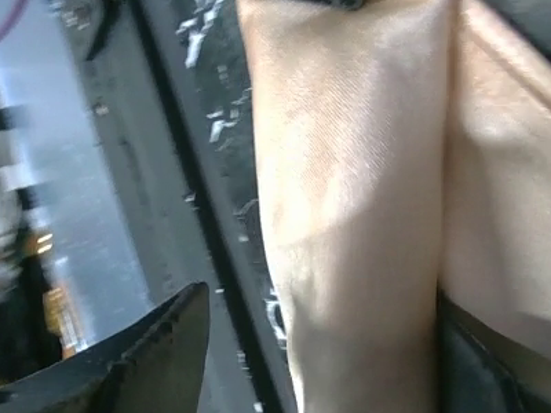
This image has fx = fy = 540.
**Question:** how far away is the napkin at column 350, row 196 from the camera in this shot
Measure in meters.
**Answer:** 0.122 m

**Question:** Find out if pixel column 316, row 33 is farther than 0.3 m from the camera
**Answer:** no

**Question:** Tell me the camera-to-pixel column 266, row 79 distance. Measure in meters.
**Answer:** 0.135 m

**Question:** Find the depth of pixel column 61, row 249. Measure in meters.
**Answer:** 0.637 m

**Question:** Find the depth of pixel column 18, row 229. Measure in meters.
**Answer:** 0.819 m

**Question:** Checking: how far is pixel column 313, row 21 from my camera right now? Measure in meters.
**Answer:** 0.126 m

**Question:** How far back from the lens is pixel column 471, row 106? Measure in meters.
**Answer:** 0.120 m

